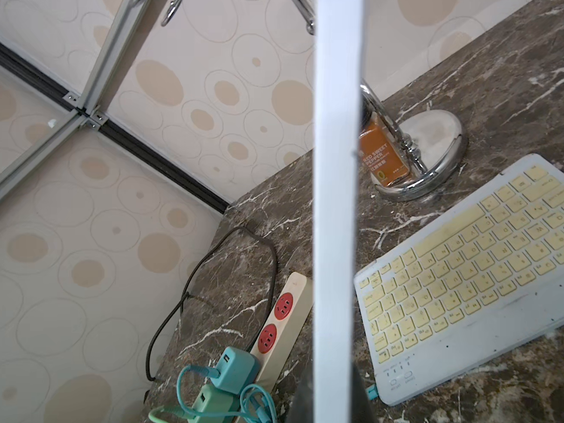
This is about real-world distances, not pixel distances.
The vector from point (18, 19) to point (88, 337) has a length of 25in.
Ranking point (18, 19) and point (563, 202) by depth, the farther comes out as point (18, 19).
Point (293, 183) appears at a camera distance of 27in.
Point (370, 47) lies at roughly 22in from the camera.
Of point (236, 345) and point (88, 337), the one in front from the camera's view is point (236, 345).
The scene depth at point (236, 234) is 30in.
The actual distance between point (563, 202) and point (293, 183) is close to 20in.
Measured in 3D, the distance from point (370, 47) to point (236, 345) is 23in.
